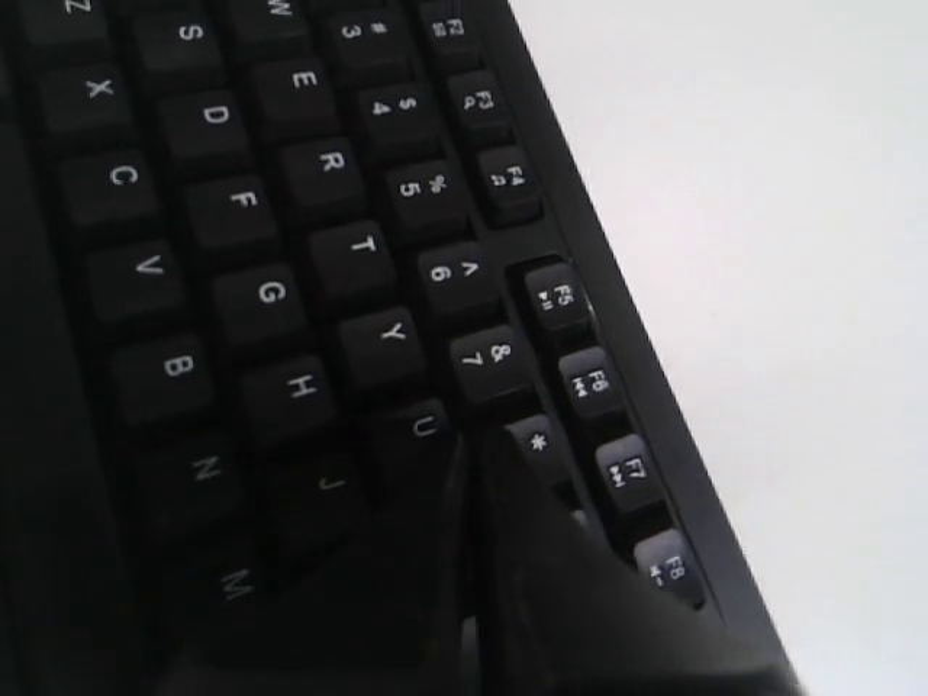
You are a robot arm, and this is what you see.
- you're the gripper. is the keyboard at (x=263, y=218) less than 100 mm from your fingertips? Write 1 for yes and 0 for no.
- 1
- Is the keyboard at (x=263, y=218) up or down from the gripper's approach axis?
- up
